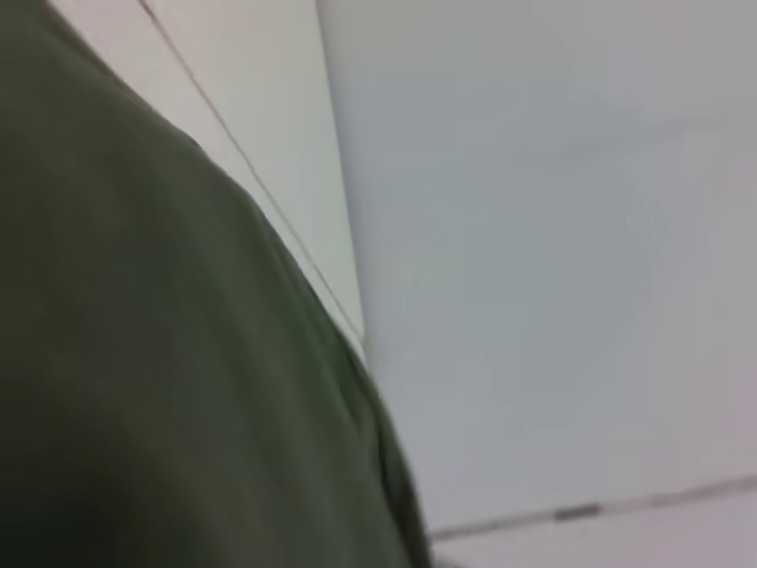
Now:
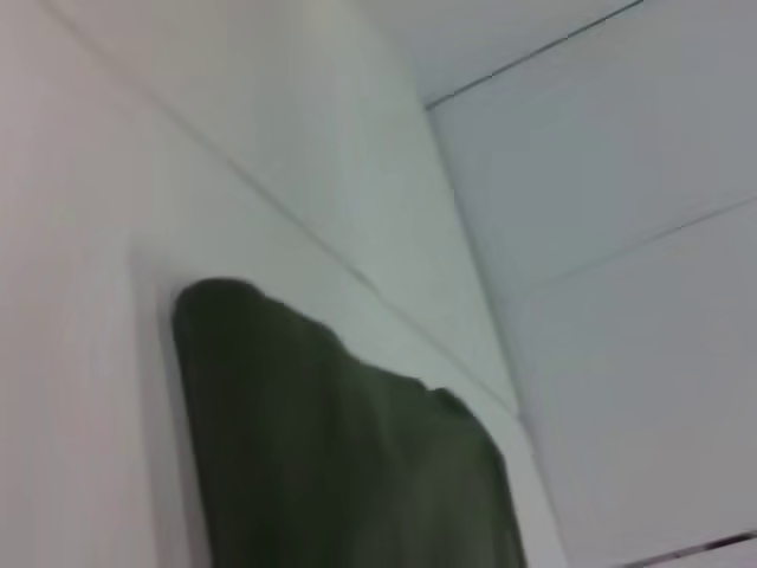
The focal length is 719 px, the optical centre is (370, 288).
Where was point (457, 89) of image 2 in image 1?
out of view
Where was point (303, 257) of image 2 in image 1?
out of view
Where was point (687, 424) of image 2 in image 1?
[555, 360]
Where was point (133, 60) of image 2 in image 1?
out of view
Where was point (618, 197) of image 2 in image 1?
[519, 99]
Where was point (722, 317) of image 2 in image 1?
[613, 245]
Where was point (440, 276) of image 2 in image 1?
[294, 125]
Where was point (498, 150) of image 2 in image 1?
[392, 30]
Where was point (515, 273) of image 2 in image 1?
[387, 170]
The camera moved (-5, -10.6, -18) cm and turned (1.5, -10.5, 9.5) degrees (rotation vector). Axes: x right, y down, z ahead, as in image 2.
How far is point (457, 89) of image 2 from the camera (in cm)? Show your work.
Match in image 1: out of view, so can't triangulate
Depth by eye: about 114.1 cm
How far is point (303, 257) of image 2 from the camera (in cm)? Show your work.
Match in image 1: out of view, so can't triangulate
Depth by eye: about 46.0 cm
